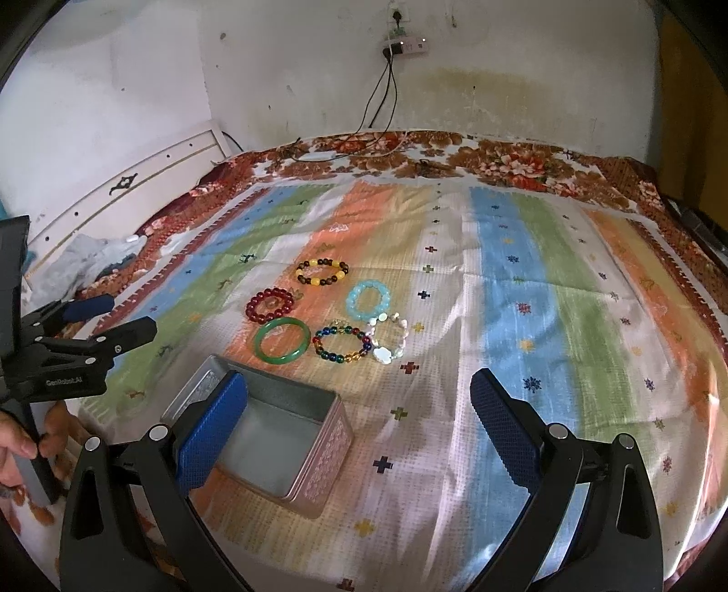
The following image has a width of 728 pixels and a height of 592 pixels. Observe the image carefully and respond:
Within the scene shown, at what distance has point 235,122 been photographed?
3.524 ft

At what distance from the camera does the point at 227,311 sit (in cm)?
38.6

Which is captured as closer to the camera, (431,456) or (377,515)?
(377,515)

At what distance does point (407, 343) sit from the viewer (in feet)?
1.04

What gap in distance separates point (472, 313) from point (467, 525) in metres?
0.25

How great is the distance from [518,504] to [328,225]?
55.2 cm

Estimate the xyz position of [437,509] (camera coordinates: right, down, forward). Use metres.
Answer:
(0.058, 0.164, 0.166)

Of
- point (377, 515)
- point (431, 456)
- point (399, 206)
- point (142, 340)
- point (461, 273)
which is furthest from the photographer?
point (399, 206)

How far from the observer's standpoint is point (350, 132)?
101.6cm

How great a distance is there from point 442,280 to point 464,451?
0.798 feet

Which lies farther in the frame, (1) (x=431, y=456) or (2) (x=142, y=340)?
(1) (x=431, y=456)

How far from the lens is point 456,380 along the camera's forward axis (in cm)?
26.5

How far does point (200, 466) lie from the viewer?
0.07 m

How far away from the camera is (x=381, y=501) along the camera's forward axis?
17.8cm

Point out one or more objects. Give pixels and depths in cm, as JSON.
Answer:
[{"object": "open metal tin", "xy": [278, 437], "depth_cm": 23.4}, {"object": "striped cloth", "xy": [546, 283], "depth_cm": 36.3}]

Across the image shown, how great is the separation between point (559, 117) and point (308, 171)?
995 mm

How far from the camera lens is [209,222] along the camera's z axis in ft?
2.27

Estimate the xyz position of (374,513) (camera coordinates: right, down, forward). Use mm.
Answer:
(9, 166, 170)
